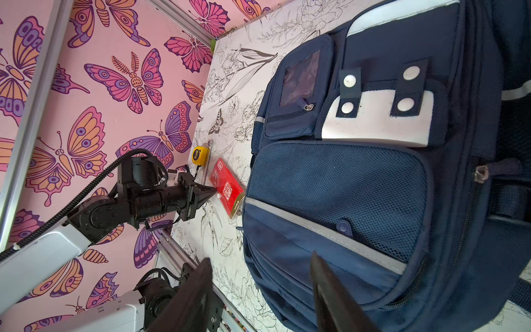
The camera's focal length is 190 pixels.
Which way should the gripper drift, left or right, to steer clear of the bag located at (390, 180)? left
Is the strip of image to the left of the bag located at (390, 180) wider than the strip to its right? yes
